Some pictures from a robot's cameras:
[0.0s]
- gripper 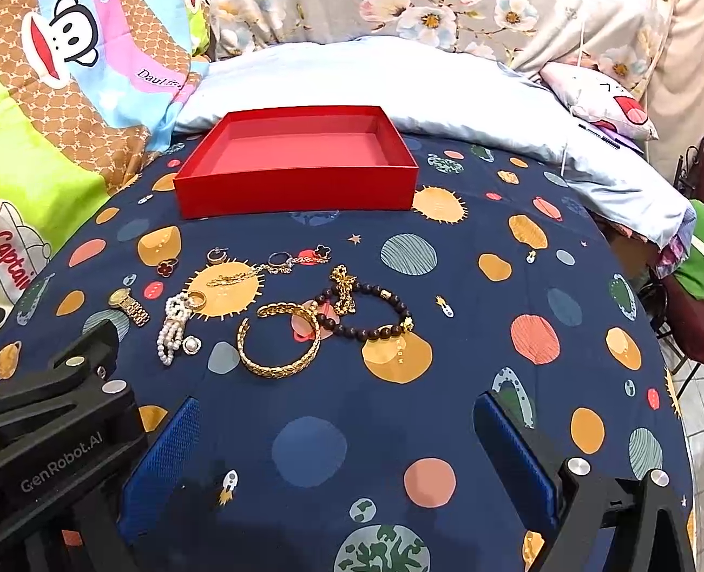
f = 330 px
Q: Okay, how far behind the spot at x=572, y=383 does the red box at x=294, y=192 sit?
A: 0.105 m
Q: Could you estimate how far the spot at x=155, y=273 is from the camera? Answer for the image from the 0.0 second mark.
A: 0.266 m
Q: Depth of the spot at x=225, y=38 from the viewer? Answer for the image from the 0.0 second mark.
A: 0.952 m
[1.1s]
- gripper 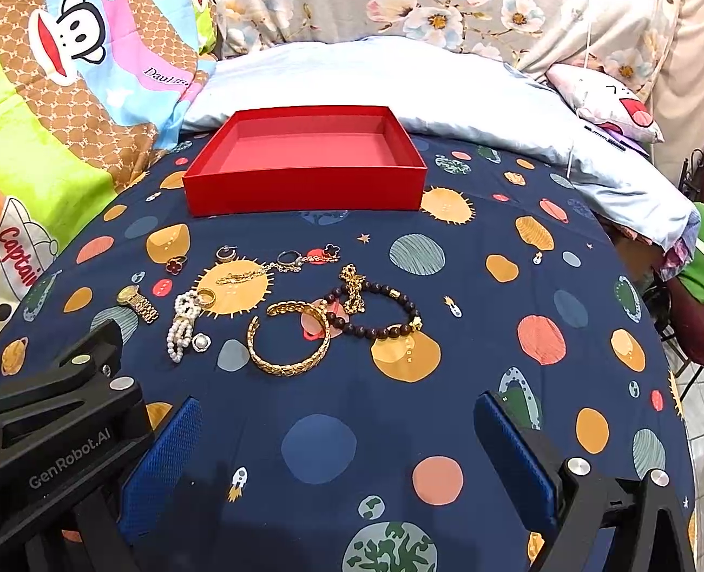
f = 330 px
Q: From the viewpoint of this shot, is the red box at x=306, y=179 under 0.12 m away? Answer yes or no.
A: no
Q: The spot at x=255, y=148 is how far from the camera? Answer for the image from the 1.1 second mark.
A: 0.444 m
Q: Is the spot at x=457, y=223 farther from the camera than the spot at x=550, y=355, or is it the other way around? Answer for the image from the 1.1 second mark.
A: the spot at x=457, y=223
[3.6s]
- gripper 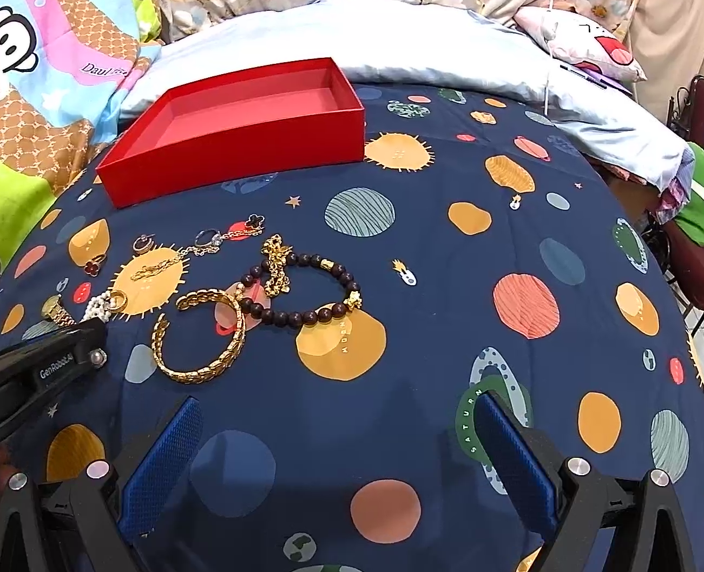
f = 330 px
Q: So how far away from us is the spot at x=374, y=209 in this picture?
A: 0.238 m
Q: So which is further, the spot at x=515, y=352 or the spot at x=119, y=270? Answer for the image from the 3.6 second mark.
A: the spot at x=119, y=270
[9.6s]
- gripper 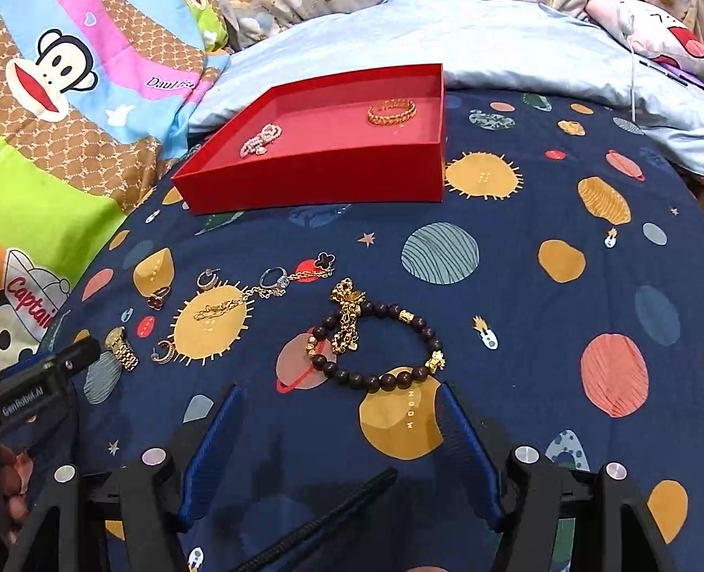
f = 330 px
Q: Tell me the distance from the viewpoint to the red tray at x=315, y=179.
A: 0.242 m
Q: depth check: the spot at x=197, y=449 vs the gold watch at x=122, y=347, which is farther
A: the gold watch at x=122, y=347
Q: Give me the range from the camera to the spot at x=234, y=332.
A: 0.204 m
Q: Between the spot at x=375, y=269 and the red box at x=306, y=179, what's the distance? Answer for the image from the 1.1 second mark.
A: 0.109 m
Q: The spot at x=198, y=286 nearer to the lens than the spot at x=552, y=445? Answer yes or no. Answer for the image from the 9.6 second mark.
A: no
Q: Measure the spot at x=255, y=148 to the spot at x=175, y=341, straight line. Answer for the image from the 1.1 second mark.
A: 0.336 m
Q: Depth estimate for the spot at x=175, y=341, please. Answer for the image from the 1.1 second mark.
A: 0.206 m
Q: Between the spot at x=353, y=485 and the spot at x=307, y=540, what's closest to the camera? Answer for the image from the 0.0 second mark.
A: the spot at x=307, y=540
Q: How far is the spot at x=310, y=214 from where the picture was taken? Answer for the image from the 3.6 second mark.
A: 0.236 m
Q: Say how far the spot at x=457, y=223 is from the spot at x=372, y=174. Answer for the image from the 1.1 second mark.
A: 0.101 m
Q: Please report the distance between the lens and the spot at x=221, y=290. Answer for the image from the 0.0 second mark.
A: 0.255 m
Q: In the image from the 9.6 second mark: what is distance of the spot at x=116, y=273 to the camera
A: 0.291 m
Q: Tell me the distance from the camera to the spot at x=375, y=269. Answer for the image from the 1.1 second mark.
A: 0.279 m
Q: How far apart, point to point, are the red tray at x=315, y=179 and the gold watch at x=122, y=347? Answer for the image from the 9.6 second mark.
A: 0.193 m
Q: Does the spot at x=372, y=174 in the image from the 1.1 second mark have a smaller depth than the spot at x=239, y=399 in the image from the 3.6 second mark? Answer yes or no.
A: no
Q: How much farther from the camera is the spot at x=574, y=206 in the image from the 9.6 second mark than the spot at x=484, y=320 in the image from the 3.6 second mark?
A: 0.030 m
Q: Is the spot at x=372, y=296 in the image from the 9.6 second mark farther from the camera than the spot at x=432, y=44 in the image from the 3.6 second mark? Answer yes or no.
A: no
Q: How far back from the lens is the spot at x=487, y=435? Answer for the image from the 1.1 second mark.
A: 0.099 m
